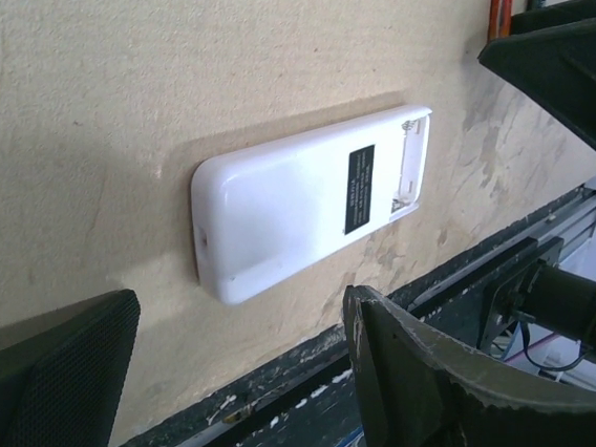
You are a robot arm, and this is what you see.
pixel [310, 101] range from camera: 17.9 cm.
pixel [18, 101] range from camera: 10.5 cm.
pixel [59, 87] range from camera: 11.1 cm.
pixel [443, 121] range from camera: 26.4 cm.
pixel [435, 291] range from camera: 34.7 cm.
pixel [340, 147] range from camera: 17.3 cm.
